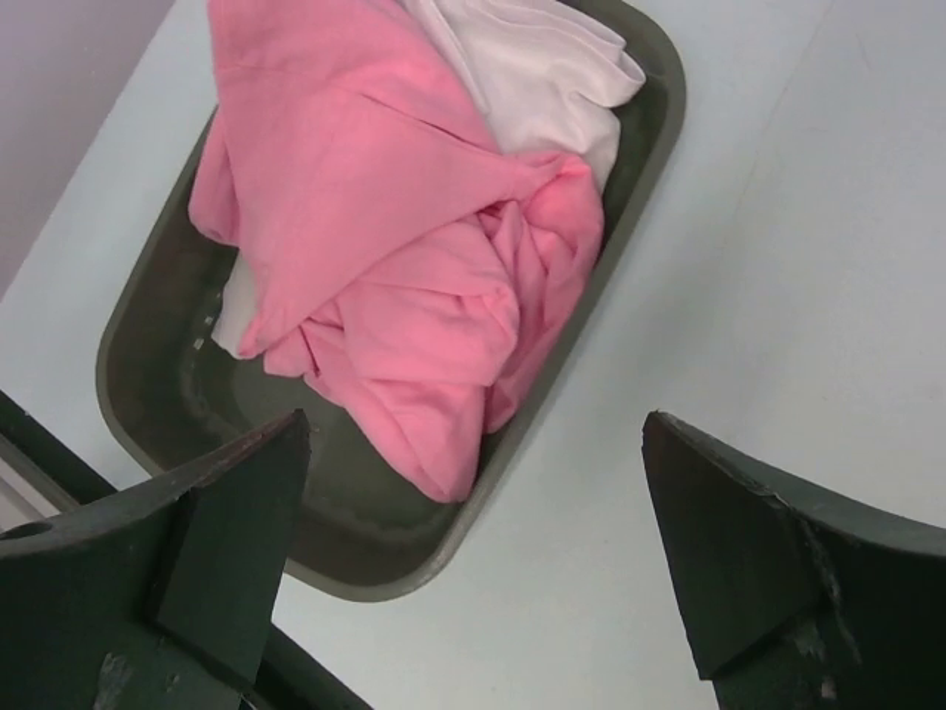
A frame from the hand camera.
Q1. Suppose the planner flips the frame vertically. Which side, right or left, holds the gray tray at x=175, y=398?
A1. Left.

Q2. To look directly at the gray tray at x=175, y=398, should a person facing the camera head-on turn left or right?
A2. Right.

